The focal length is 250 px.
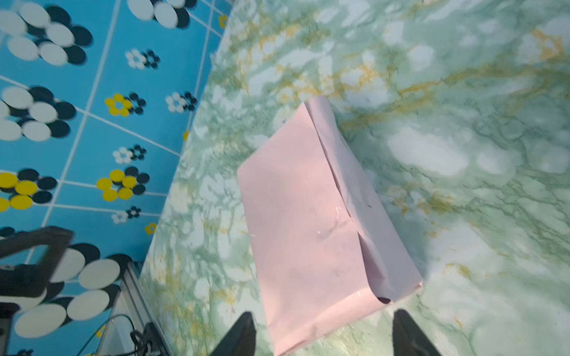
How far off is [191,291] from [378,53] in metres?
0.49

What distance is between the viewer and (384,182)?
26.3 centimetres

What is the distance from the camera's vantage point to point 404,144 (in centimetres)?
25.6

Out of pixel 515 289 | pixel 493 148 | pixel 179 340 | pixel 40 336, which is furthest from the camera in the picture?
pixel 40 336

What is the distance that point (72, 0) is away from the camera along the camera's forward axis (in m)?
0.54

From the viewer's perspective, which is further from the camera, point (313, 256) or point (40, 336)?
point (40, 336)

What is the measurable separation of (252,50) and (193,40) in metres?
0.24

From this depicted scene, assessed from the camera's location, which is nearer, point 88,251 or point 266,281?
point 266,281

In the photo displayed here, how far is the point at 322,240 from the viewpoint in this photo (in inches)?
8.43

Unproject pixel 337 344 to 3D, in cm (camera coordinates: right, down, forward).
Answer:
(6.0, 17.6, 26.6)

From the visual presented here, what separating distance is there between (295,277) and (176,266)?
16.21 inches

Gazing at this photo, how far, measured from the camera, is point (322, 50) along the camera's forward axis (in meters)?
0.38

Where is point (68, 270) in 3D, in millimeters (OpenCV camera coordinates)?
(-492, 203, 659)

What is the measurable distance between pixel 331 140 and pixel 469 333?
19.9 cm

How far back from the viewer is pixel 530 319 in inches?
6.23

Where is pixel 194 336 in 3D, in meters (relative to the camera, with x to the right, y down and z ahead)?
(-0.154, 0.263, 0.460)

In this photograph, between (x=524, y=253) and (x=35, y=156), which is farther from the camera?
(x=35, y=156)

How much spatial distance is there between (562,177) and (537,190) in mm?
18

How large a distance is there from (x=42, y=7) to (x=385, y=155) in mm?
651

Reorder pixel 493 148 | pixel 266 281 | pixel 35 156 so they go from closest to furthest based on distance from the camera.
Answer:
pixel 493 148 < pixel 266 281 < pixel 35 156

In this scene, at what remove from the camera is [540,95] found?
0.18 m

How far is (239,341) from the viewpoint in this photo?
82 millimetres

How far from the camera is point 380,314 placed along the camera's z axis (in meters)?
0.24
